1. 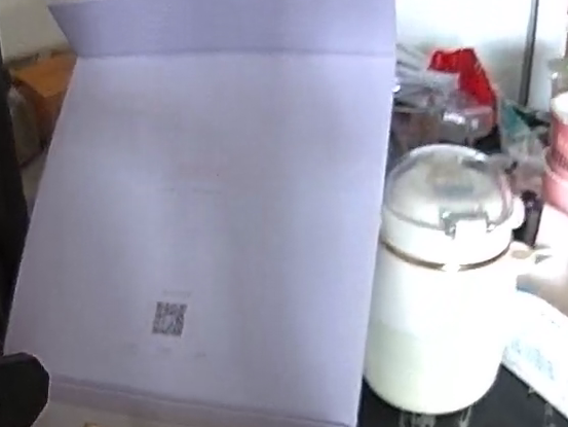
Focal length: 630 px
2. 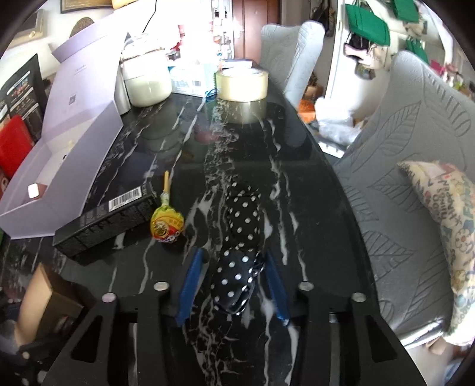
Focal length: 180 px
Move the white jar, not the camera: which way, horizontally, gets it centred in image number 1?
left
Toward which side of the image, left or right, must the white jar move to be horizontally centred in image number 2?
right
